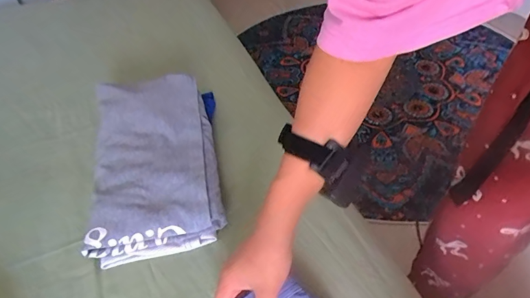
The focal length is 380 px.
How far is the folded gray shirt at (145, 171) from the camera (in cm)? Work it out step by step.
Edges: (155, 78), (155, 257)
Actual size ≈ 25.7 cm
Size in pixels = 257 - 78 = 179 px
Distance = focal length · actual size / size in pixels = 380 · 25.7 / 179 = 54.6 cm
